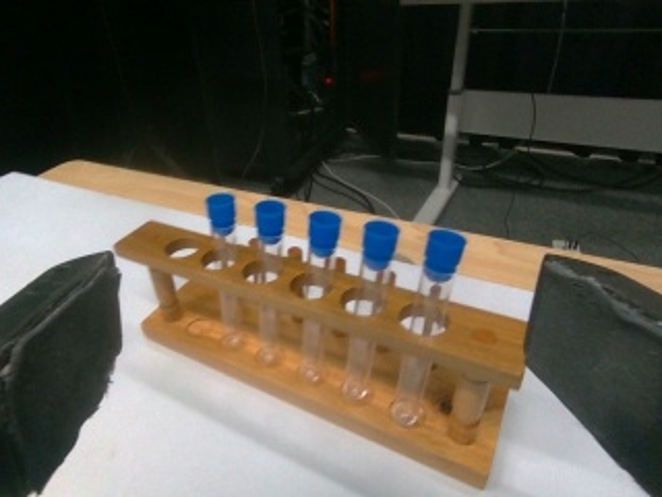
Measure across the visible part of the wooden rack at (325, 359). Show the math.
Physical span ≈ 22.8 cm
Edge pixels: (152, 281), (503, 405)
Apparent span = √((503 - 152)² + (405 - 281)²) = 372 px
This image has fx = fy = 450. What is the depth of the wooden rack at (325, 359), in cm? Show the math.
Distance from the camera = focal length × physical span / apparent span = 450 × 22.8 / 372 = 27.6 cm
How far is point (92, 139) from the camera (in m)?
1.586
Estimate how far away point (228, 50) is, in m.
1.475
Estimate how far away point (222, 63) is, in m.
1.501
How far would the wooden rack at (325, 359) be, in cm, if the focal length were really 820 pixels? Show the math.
Distance from the camera = focal length × physical span / apparent span = 820 × 22.8 / 372 = 50.3 cm
